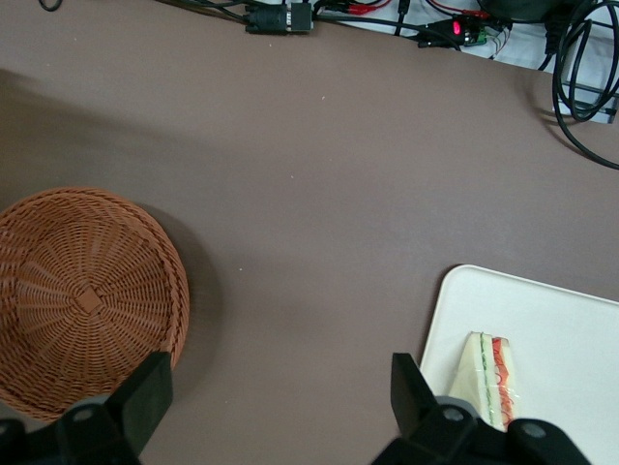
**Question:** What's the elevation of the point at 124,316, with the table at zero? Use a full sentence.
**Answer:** The point at 124,316 is 1.7 cm above the table.

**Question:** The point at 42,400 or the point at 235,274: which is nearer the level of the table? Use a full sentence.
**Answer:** The one that's lower is the point at 235,274.

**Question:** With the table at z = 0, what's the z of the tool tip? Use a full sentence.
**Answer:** To bring its tips level with the table, the hand must descend 33.6 cm.

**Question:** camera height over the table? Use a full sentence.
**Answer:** The camera is 49.9 cm above the table.

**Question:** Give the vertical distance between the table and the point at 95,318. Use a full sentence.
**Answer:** Measured up from the table, the point at 95,318 is at 1.7 cm.

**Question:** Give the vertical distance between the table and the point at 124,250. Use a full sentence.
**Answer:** Relative to the table, the height of the point at 124,250 is 1.6 cm.

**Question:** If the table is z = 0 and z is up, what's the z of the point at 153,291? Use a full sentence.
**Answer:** Measured up from the table, the point at 153,291 is at 1.6 cm.

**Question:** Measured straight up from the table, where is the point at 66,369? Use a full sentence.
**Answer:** Relative to the table, the height of the point at 66,369 is 1.6 cm.

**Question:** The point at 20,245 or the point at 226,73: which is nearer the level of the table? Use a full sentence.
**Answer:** Of the point at 20,245 and the point at 226,73, the point at 226,73 is lower.

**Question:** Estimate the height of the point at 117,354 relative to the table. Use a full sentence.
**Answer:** Measured up from the table, the point at 117,354 is at 1.6 cm.

